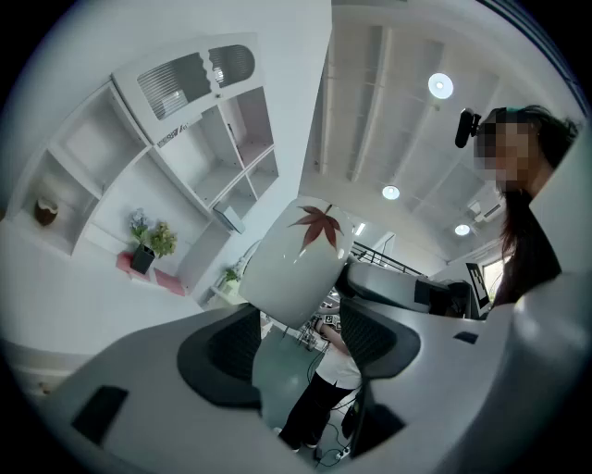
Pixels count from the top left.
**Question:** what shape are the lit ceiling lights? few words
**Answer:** round, like discs

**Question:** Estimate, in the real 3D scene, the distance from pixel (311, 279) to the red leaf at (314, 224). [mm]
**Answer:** That's roughly 35 mm.

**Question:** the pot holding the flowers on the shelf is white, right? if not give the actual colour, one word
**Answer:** Black

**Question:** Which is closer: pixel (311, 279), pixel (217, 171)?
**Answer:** Pixel (311, 279) sits closer.

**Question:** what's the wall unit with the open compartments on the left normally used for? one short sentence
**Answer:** It's used for storing and displaying things.

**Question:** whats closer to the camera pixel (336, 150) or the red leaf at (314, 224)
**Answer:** The red leaf at (314, 224) is in front.

